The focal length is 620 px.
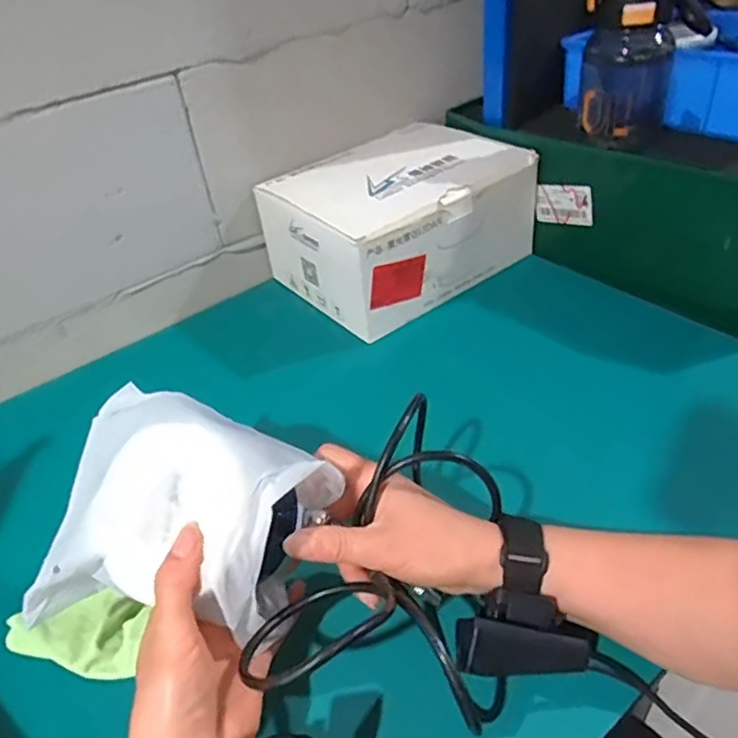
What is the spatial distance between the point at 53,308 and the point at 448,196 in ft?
1.424

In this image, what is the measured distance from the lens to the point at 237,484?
1.093ft

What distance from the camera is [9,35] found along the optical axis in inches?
21.11

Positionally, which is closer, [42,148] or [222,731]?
[222,731]

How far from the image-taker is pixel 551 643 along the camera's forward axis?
346 mm

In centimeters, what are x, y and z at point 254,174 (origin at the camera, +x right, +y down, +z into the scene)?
(-13.5, -22.9, 73.1)

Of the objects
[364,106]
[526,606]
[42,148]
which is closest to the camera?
[526,606]

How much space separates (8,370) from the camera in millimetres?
651

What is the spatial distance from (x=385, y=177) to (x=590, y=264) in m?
0.263

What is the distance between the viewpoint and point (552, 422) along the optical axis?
637 millimetres

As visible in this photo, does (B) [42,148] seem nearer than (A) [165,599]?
No

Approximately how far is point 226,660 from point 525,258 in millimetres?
599

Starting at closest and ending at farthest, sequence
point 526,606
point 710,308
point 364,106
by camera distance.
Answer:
1. point 526,606
2. point 710,308
3. point 364,106

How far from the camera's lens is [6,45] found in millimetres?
537

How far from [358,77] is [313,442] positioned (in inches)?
17.88

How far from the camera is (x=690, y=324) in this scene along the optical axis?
644 mm

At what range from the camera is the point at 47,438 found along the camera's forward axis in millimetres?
592

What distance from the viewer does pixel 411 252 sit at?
642mm

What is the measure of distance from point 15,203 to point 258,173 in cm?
26.1

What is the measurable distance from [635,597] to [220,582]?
0.234 meters

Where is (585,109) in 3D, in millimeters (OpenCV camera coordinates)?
(235, -282, 671)

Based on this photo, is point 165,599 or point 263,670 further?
point 263,670

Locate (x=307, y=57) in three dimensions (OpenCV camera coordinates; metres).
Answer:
(-0.070, -0.353, 0.700)
